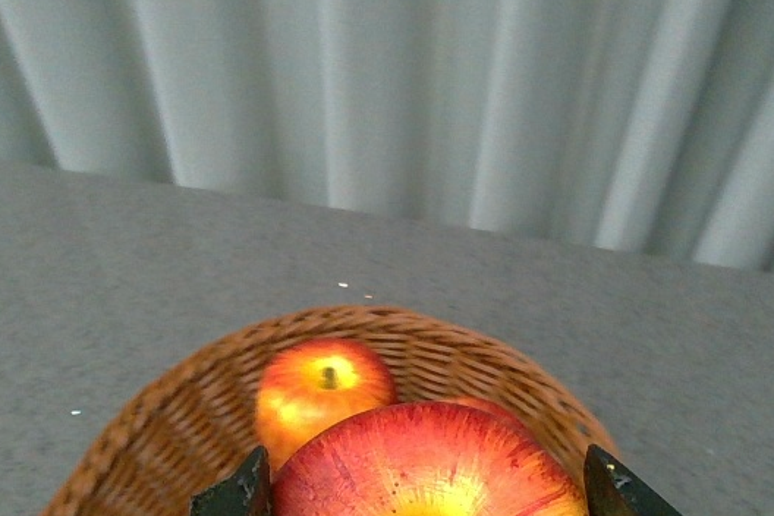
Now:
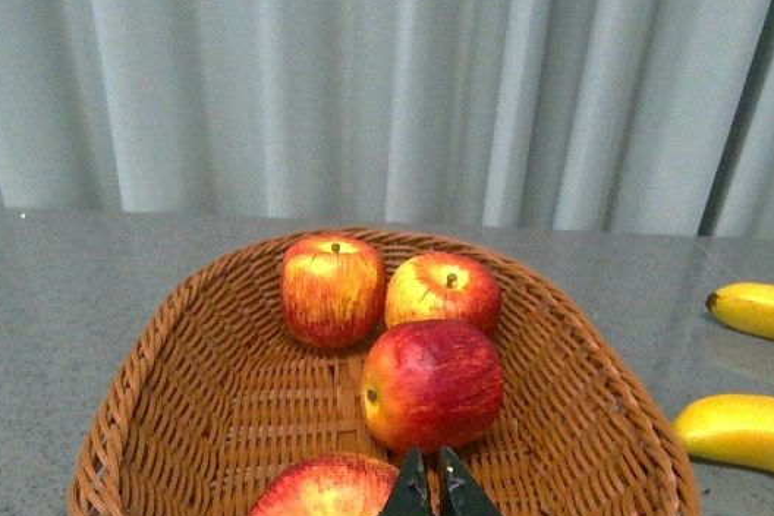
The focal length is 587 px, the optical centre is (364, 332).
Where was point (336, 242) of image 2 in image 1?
[331, 361]
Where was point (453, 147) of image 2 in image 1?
[571, 139]
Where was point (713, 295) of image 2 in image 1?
out of view
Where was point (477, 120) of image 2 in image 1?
[607, 108]
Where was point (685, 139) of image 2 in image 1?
out of view
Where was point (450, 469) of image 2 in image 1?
on the gripper
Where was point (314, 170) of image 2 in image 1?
[388, 157]
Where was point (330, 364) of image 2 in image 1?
hidden
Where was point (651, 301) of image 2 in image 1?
out of view
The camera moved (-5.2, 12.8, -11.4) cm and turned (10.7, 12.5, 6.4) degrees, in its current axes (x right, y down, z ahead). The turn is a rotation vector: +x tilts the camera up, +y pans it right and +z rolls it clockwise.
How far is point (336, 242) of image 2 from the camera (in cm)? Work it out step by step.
Match in image 1: (331, 361)
Lens distortion: small
Corrected for the turn = (331, 361) rotated by (-10.7, -12.5, -6.4) degrees = (206, 488)
Shift in y = 488 - 242 = 246 px
Pixels from centre = 488 - 332 = 156 px
Depth = (focal length * move down - pixels from centre * move ahead) / shift = (587 * 12.8 - 156 * (-11.4)) / 246 = (7513.6 - (-1778.4)) / 246 = 9292 / 246 = 37.8 cm
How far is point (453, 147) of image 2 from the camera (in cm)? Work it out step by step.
Match in image 1: (571, 139)
Lens distortion: small
Corrected for the turn = (571, 139) rotated by (-10.7, -12.5, -6.4) degrees = (415, 248)
Shift in y = 248 - 147 = 101 px
Pixels from centre = 248 - 332 = -84 px
Depth = (focal length * move down - pixels from centre * move ahead) / shift = (587 * 12.8 - (-84) * (-11.4)) / 101 = (7513.6 - 957.6) / 101 = 6556 / 101 = 64.9 cm
